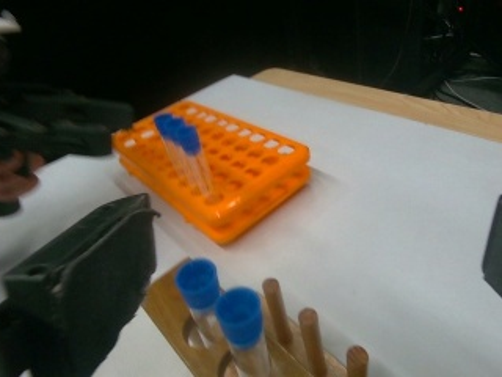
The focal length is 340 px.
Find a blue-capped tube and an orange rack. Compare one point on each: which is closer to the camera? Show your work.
Blue-capped tube: pixel (239, 311), depth ≈ 11.8 cm
Orange rack: pixel (258, 161), depth ≈ 33.0 cm
Comparison: 11.8 < 33.0
Answer: blue-capped tube
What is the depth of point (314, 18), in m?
1.575
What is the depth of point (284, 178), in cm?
32.2
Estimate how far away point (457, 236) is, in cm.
28.0
